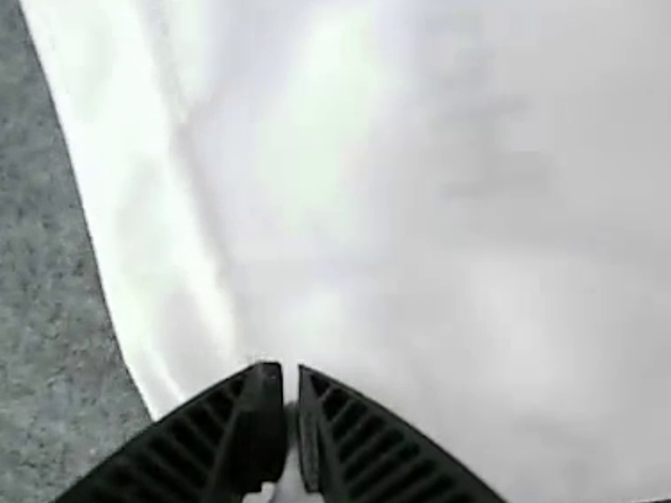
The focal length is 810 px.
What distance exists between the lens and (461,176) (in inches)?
6.24

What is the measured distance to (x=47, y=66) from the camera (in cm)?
15.6

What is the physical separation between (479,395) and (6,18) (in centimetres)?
11.8

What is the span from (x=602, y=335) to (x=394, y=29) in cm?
7.3

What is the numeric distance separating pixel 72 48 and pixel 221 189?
0.127ft

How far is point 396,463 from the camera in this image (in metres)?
0.106

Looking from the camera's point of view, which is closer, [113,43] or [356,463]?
[356,463]

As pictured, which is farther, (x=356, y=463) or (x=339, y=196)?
(x=339, y=196)

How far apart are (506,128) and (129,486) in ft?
0.324

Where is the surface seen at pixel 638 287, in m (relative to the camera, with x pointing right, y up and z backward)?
(0.060, -0.007, -0.164)

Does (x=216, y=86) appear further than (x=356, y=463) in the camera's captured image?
Yes

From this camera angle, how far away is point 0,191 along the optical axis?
163mm

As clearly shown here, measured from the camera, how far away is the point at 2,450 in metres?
0.179

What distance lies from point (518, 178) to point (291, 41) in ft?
0.170

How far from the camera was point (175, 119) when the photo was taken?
0.152 m

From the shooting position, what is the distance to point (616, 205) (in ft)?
0.535

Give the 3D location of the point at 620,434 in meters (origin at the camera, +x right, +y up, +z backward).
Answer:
(0.058, -0.037, -0.168)

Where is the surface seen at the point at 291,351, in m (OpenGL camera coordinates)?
(-0.009, -0.020, -0.160)

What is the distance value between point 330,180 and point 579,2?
2.27 inches

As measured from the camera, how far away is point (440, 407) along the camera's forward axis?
164mm

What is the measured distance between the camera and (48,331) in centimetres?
17.1
